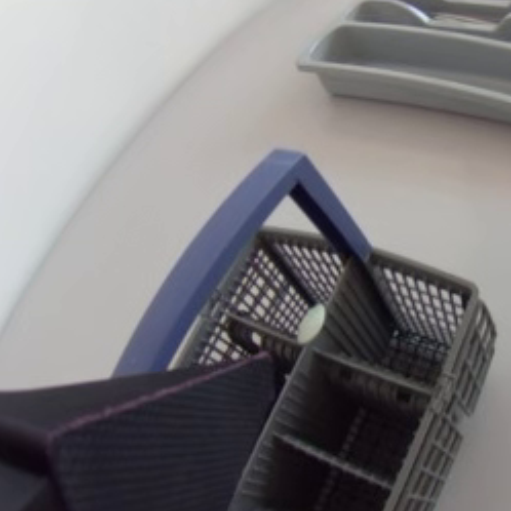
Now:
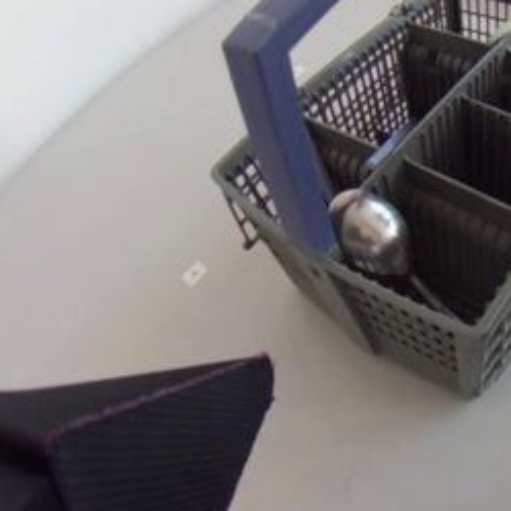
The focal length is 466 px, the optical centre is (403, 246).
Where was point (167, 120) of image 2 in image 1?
[76, 348]
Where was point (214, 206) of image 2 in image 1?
hidden
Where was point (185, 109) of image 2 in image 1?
[88, 335]
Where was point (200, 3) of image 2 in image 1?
[80, 188]
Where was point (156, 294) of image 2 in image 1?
out of view
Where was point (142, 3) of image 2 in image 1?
[25, 209]
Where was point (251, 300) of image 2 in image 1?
out of view
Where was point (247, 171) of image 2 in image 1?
hidden
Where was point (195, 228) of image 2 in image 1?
hidden
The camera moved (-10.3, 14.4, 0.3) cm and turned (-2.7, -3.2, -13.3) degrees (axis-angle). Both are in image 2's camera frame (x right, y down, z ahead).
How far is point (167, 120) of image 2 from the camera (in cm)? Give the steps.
Same point in image 1: (76, 348)
Lens distortion: too large to triangulate
Estimated depth ≈ 43.6 cm
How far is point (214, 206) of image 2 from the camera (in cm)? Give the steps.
Same point in image 1: hidden, so can't triangulate
Estimated depth ≈ 35.8 cm
